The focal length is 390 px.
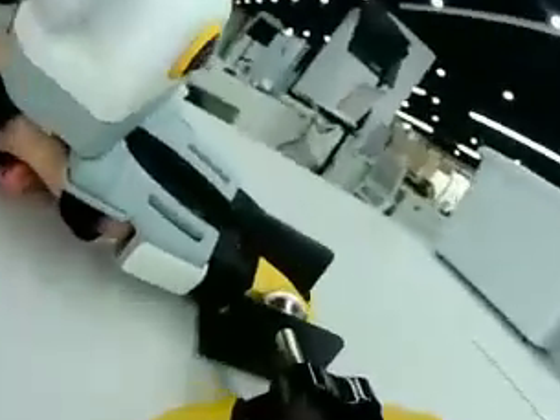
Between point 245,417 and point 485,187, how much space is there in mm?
834

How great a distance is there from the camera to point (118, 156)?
0.138 metres

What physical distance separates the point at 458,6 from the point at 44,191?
4.325 m

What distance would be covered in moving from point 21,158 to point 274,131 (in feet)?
7.091

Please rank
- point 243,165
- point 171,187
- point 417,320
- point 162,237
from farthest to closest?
point 243,165, point 417,320, point 171,187, point 162,237

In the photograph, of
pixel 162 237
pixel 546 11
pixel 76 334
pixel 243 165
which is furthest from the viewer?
pixel 546 11

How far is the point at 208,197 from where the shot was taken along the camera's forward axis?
0.176m

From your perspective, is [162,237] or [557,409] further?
[557,409]

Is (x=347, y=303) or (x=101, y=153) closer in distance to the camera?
(x=101, y=153)

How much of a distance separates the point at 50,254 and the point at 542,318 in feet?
2.488

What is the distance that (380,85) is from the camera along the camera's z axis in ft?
6.823

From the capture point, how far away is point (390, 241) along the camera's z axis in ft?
2.155

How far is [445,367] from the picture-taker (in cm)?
29.3

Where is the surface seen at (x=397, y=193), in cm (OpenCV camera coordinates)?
(93.4, -13.5, 299.8)

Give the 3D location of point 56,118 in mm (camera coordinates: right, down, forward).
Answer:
(-75, -31, 112)

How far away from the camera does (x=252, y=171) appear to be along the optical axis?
0.506 meters

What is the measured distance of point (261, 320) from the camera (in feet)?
0.482

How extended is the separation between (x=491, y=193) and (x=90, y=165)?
826 mm

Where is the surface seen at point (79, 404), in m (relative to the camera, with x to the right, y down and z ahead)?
(-0.061, 0.057, 0.094)

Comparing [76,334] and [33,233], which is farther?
[33,233]

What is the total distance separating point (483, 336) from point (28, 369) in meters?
0.521

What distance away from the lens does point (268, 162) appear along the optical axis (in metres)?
0.615

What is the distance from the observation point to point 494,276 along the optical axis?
2.325 ft
